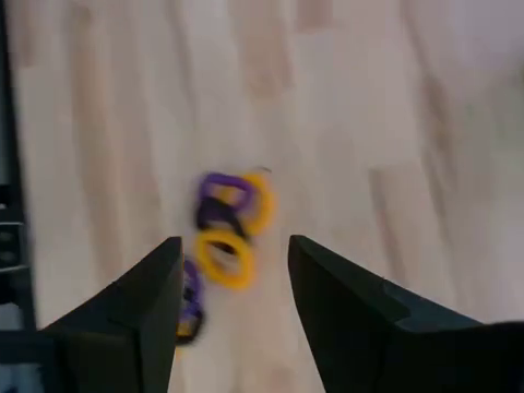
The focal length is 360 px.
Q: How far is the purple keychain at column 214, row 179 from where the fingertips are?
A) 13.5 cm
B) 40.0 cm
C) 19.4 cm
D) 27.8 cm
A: C)
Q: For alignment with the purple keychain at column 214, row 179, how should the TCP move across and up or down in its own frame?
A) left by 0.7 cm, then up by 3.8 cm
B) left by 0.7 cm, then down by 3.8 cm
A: B)
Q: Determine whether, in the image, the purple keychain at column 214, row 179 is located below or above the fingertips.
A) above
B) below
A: A)
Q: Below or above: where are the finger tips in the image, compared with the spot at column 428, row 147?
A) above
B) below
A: B)
